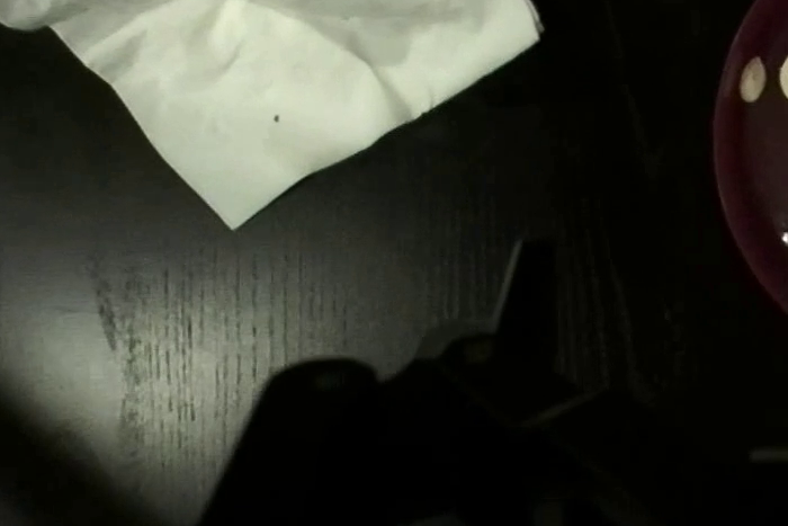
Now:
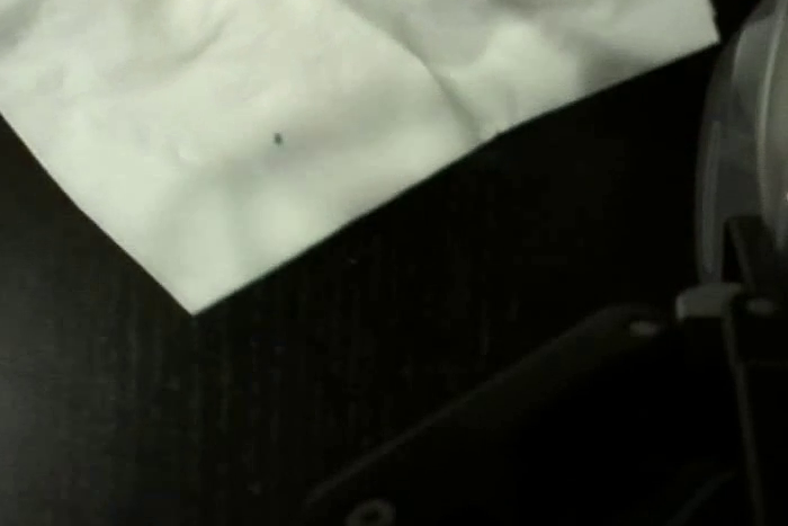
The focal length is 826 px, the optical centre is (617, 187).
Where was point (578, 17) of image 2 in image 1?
[455, 27]
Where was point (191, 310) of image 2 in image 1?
[232, 226]
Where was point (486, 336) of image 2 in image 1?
[429, 259]
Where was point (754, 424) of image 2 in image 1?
on the gripper
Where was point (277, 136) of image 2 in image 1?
[276, 117]
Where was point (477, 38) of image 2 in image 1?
[402, 46]
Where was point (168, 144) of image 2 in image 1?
[213, 123]
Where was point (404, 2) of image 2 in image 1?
[349, 24]
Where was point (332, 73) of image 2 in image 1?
[308, 74]
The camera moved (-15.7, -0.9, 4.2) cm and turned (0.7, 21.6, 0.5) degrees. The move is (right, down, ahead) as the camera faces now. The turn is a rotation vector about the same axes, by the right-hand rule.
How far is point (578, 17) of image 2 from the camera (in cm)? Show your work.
Match in image 1: (455, 27)
Lens distortion: small
Corrected for the turn = (455, 27) rotated by (-0.7, -21.6, -0.5) degrees = (86, 15)
Shift in x = 86 − 578 = -492 px
Pixels from centre = 86 − 617 = -531 px
Depth = (focal length × move right − pixels from centre × move ahead) / shift = (826 × (-15.7) − (-531) × 4.2) / (-492) = (-12968.2 − (-2230.2)) / (-492) = -10738 / (-492) = 21.8 cm
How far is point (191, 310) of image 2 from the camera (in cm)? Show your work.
Match in image 1: (232, 226)
Lens distortion: small
Corrected for the turn = (232, 226) rotated by (-0.7, -21.6, -0.5) degrees = (-256, 256)
Shift in x = -256 − 191 = -447 px
Pixels from centre = -256 − 617 = -873 px
Depth = (focal length × move right − pixels from centre × move ahead) / shift = (826 × (-15.7) − (-873) × 4.2) / (-447) = (-12968.2 − (-3666.6)) / (-447) = -9301.6 / (-447) = 20.8 cm
